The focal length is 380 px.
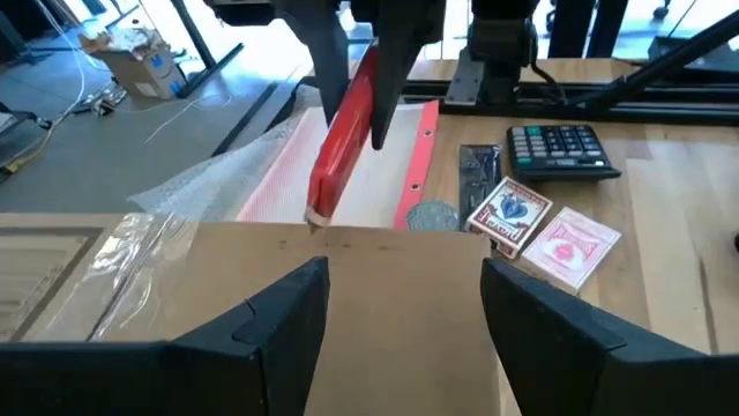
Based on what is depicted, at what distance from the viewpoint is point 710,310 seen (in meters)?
0.359

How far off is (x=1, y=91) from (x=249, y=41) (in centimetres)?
207.2

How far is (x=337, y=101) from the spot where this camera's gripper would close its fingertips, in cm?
11.5

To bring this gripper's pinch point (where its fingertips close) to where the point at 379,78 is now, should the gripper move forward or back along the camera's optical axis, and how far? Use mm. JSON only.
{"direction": "forward", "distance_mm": 75}

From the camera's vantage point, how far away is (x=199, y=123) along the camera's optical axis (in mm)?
2307

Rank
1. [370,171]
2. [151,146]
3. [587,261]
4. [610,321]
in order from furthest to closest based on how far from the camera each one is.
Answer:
[151,146] → [370,171] → [587,261] → [610,321]

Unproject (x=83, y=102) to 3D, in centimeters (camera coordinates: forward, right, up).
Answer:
(267.7, -209.7, 79.0)

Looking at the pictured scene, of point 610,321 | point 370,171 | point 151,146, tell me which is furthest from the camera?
point 151,146

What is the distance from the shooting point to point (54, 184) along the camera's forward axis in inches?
84.72

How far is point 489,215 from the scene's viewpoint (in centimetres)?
44.5

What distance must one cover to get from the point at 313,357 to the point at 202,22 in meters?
3.700

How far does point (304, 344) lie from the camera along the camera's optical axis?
81 mm

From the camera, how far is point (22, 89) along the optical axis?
2.991 meters

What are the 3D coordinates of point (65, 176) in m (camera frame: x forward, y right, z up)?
(2.186, -1.822, 0.207)

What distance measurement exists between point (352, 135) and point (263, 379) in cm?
12.0

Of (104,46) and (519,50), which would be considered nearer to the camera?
(519,50)

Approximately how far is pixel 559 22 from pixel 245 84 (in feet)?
7.118

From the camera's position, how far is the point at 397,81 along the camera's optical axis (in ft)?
0.610

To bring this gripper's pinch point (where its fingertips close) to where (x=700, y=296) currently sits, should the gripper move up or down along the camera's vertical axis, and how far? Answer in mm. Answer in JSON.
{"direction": "down", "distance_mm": 66}

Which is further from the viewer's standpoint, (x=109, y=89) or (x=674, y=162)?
(x=109, y=89)

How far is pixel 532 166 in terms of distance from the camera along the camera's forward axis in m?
0.486

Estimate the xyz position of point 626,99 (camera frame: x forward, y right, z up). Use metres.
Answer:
(0.565, 0.387, 0.170)

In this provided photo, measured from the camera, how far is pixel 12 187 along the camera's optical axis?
219.3 cm

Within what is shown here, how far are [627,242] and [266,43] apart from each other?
305.4cm

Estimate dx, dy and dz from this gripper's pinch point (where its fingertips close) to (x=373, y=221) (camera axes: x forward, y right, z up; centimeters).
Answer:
(39.0, -0.9, 0.6)

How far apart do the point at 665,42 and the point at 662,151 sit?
24.8cm

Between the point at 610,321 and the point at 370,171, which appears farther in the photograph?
the point at 370,171
